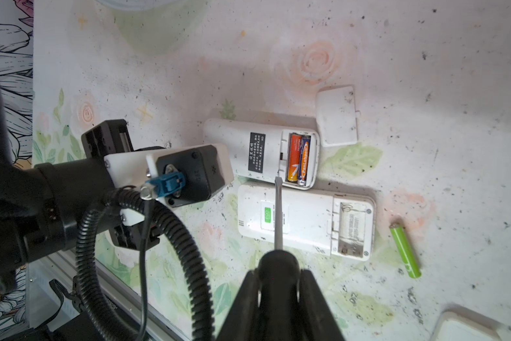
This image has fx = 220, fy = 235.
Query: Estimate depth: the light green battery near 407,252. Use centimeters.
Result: 18.6cm.
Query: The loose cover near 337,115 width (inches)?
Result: 1.5in.
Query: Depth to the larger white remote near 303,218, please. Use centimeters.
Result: 21.0cm.
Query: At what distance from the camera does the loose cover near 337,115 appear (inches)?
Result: 8.1in.
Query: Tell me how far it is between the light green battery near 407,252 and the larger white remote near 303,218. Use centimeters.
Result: 9.2cm.
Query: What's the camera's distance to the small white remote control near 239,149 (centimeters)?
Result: 23.0cm.
